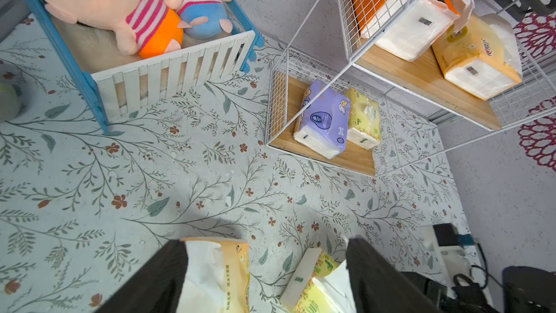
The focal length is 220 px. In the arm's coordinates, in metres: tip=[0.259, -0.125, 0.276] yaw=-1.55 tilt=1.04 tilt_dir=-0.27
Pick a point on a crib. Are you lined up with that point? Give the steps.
Crib: at (124, 88)
Going straight down, the gripper lands at: (197, 252)
Error right in the picture: about -0.125 m
Error up in the picture: about 0.187 m
Picture right, in the arm's axes = (cos(yaw), sin(yaw)) = (cos(-1.55), sin(-1.55)) = (0.021, -1.000)
Picture up, in the arm's axes = (-sin(yaw), cos(yaw)) = (1.000, 0.021)
Move = error right * picture right + error up * picture up = -0.125 * (0.021, -1.000) + 0.187 * (1.000, 0.021) = (0.184, 0.129) m
Goal = tip + move = (0.259, -0.125) + (0.184, 0.129) = (0.443, 0.004) m
Length of the move = sqrt(0.184^2 + 0.129^2) = 0.225 m
Lined up (within 0.02 m)? 0.225 >= 0.02, so no
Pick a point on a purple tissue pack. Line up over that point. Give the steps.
Purple tissue pack: at (320, 130)
Going straight down, the gripper lands at: (197, 252)
Error right in the picture: about 0.206 m
Error up in the picture: about 0.201 m
Picture right, in the arm's axes = (cos(yaw), sin(yaw)) = (cos(-1.55), sin(-1.55)) = (0.021, -1.000)
Picture up, in the arm's axes = (-sin(yaw), cos(yaw)) = (1.000, 0.021)
Move = error right * picture right + error up * picture up = 0.206 * (0.021, -1.000) + 0.201 * (1.000, 0.021) = (0.205, -0.202) m
Goal = tip + move = (0.259, -0.125) + (0.205, -0.202) = (0.464, -0.327) m
Length of the move = sqrt(0.205^2 + (-0.202)^2) = 0.288 m
Lined up before moving (within 0.02 m)? 0.288 >= 0.02, so no
